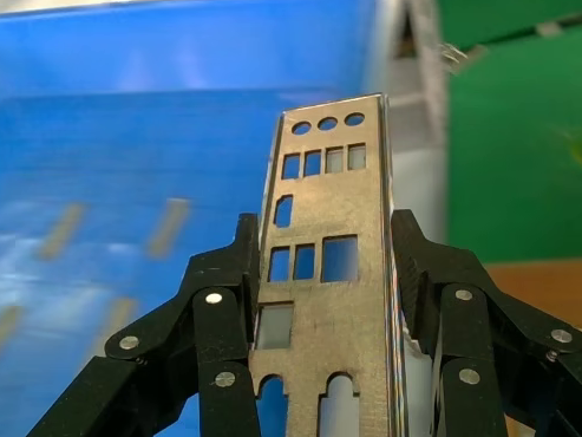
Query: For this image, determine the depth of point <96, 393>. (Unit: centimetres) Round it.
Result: ~9 centimetres.
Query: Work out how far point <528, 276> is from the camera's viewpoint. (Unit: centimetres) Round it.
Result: ~48 centimetres.
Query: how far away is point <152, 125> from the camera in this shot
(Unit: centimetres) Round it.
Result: ~38 centimetres.
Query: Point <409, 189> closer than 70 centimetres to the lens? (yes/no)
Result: No.
